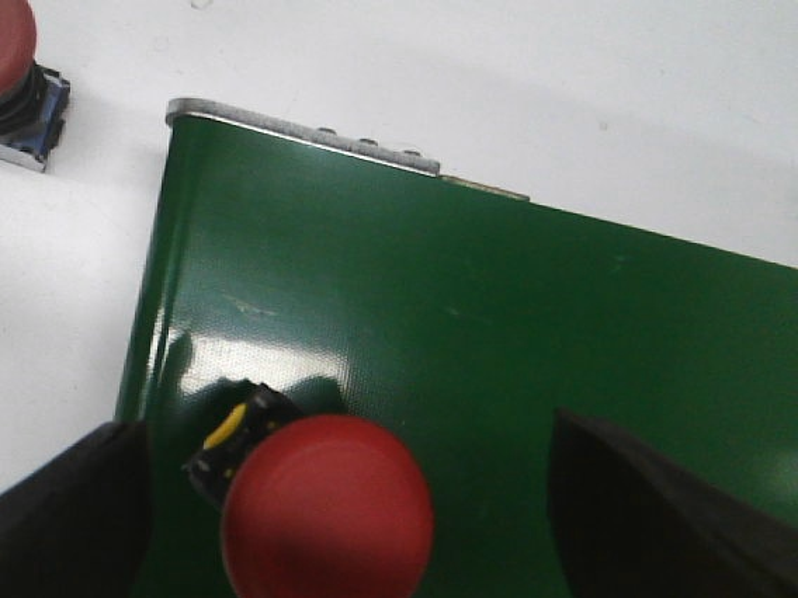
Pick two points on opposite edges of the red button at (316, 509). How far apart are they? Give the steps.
Physical span ~ 4.0 cm
Edge pixels: (235, 591), (392, 434)
Apparent span = sqrt((392 - 235)**2 + (591 - 434)**2) = 222 px
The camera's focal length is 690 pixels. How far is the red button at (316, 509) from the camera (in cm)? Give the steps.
Distance = focal length * physical span / apparent span = 690 * 4.0 / 222 = 12.4 cm
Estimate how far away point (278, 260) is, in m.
0.195
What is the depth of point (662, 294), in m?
0.229
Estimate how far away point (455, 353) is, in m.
0.208
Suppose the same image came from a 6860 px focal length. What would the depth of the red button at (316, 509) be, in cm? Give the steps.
Distance = focal length * physical span / apparent span = 6860 * 4.0 / 222 = 123.6 cm
